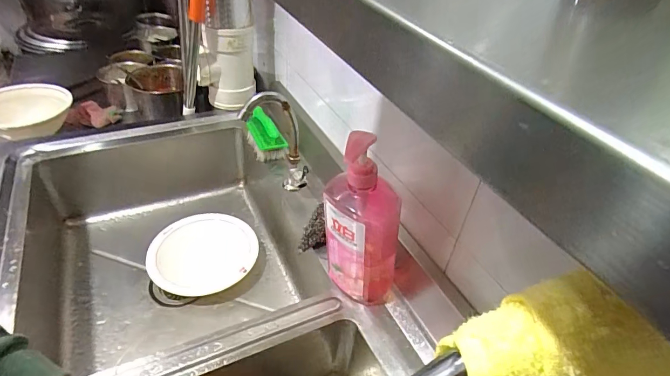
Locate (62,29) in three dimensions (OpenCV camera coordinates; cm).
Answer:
(-111.1, -64.7, 164.7)

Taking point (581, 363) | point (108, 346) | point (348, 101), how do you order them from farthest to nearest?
point (348, 101), point (108, 346), point (581, 363)

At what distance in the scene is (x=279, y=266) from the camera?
2.765 ft

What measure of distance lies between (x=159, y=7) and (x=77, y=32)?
337 mm

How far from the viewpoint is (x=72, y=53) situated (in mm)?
1513

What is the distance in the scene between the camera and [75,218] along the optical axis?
2.853 ft

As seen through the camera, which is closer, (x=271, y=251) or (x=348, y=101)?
(x=271, y=251)

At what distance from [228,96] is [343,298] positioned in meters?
0.597

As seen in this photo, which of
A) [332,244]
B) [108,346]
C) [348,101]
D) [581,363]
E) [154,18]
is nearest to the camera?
[581,363]

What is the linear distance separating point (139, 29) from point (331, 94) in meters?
0.783

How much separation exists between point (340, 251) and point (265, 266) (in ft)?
1.174

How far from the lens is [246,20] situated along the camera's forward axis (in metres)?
0.828

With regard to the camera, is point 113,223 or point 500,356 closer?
point 500,356

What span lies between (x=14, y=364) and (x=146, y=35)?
130.2cm

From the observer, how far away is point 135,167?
3.285 ft

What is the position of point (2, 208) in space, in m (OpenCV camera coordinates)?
(-0.555, 0.035, 0.673)

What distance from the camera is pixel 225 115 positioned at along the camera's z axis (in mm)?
939

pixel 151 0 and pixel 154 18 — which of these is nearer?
pixel 154 18

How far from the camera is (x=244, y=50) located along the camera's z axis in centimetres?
89.8

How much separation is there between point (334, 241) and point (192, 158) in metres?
0.590

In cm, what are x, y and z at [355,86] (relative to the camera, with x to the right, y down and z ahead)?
(5.2, -25.6, 101.5)

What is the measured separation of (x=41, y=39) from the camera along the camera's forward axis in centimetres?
152.7

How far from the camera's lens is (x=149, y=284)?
30.28 inches
